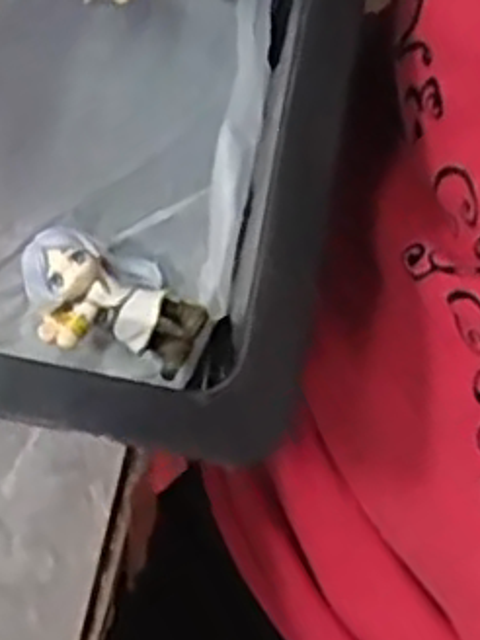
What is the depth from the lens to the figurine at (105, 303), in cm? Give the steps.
Opposite edges: (21, 253), (204, 331)
Actual span across the line of sight: about 6.5 cm
Apparent span = sqrt((204 - 21)^2 + (331 - 253)^2) = 199 px
Focal length: about 1090 px
Distance from the camera = focal length * actual span / apparent span = 1090 * 6.5 / 199 = 35.6 cm
